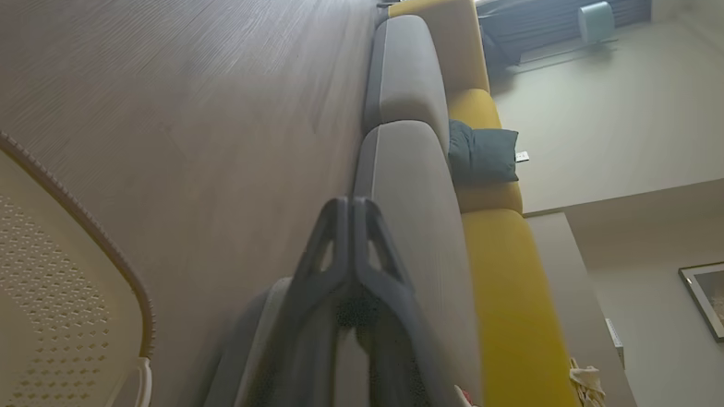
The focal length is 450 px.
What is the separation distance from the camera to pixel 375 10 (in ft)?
9.480

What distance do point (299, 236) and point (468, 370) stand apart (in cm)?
57.8

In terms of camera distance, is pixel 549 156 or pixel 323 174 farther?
pixel 549 156

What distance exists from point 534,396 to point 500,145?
121.3 centimetres

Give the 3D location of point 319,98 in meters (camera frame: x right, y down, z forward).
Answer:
(-0.151, -0.373, 1.582)

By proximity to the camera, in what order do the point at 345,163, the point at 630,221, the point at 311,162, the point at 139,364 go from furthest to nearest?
the point at 630,221 > the point at 345,163 > the point at 311,162 > the point at 139,364

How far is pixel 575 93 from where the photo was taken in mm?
3089

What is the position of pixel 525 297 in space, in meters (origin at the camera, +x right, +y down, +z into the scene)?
(0.617, 0.354, 1.756)

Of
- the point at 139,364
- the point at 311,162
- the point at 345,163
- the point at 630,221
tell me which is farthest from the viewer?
the point at 630,221

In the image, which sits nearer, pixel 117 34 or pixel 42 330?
pixel 42 330

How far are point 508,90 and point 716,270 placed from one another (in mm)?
1748

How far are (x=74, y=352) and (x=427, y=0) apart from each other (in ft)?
9.387

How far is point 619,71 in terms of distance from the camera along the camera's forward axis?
10.203 ft

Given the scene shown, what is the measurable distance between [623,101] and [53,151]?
3.162 meters

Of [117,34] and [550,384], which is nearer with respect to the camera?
[117,34]

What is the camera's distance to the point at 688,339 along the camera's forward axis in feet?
6.706

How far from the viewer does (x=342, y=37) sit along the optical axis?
200.3cm

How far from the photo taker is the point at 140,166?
2.335 ft

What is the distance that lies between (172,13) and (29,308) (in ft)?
1.972

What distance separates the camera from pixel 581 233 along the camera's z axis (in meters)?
2.509

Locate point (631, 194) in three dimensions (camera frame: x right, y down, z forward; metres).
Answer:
(1.402, -0.048, 2.355)

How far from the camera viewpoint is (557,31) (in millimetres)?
3576

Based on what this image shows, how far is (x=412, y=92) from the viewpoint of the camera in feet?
6.584
